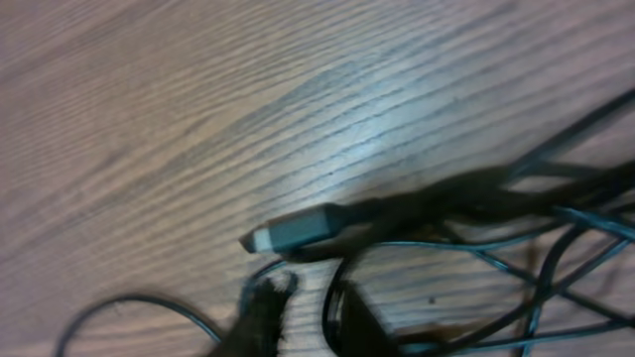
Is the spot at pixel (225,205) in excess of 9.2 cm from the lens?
yep
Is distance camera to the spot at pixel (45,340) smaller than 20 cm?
nope
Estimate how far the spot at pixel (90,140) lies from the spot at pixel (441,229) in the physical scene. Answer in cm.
24.8 cm
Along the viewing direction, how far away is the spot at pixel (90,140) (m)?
0.235 m
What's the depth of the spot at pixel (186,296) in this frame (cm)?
21.9 cm
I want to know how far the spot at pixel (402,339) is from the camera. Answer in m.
0.186 m
